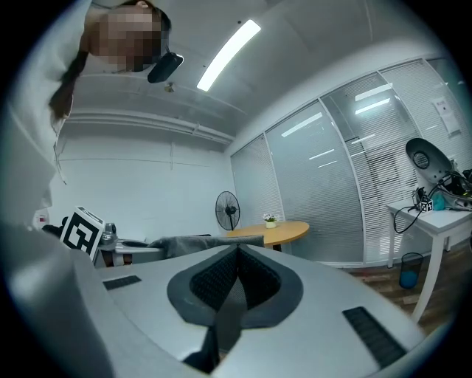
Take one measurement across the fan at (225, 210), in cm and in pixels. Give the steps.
Physical size ~ 47.3 cm
Endpoints: (215, 210), (239, 210)
Size in the image = 239 - 215 = 24 px
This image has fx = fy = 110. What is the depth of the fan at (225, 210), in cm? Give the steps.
Distance from the camera = focal length * physical size / size in the image = 110 * 47.3 / 24 = 216.8 cm
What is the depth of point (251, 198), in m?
2.224
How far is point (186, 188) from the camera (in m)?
2.104
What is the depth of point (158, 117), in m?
1.501
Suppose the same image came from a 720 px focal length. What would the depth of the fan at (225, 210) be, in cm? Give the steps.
Distance from the camera = focal length * physical size / size in the image = 720 * 47.3 / 24 = 1419.0 cm
